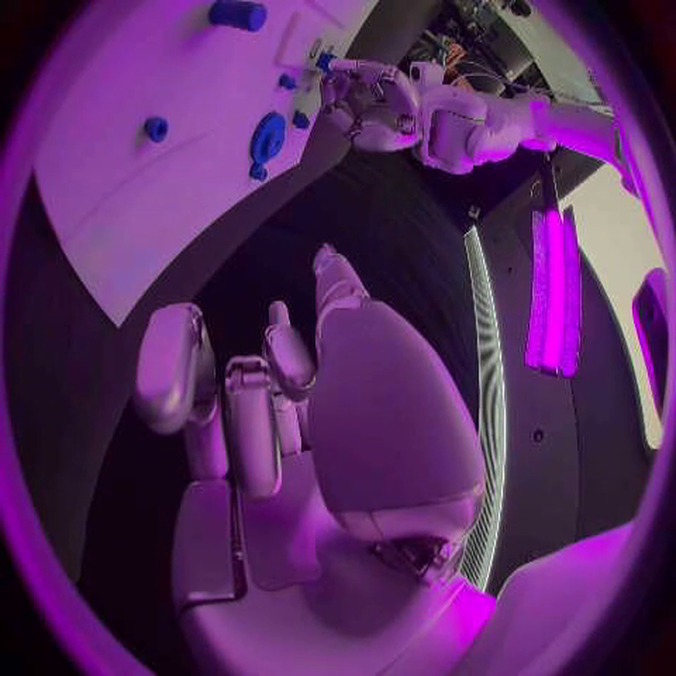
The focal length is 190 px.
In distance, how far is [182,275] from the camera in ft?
0.700

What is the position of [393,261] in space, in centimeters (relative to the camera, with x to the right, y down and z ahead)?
(38.5, -39.2, 113.7)

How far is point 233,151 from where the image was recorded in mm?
159

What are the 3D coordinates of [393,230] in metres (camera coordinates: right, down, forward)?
(0.439, -0.626, 1.256)

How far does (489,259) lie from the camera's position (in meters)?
1.743

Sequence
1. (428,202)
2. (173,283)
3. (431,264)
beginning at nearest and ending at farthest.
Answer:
(173,283), (431,264), (428,202)

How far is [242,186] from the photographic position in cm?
22.4

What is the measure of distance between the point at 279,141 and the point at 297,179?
23.4cm

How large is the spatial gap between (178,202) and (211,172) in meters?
0.046

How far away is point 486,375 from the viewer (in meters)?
1.290

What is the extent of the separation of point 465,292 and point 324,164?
5.798 ft

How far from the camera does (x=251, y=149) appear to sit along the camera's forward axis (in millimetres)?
182

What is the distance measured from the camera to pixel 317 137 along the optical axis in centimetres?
32.9

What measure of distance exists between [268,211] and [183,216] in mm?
257

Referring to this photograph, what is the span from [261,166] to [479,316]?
6.883 ft

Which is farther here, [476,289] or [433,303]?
[476,289]

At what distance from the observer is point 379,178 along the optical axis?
1.430 metres

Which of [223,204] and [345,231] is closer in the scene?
[223,204]

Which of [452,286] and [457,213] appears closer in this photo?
[452,286]

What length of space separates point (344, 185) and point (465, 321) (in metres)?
1.345

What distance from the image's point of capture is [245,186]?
0.755ft

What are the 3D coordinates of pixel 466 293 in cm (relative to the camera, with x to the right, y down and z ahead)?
(136.9, -36.5, 164.6)

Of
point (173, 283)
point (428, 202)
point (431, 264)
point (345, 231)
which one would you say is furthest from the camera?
point (428, 202)
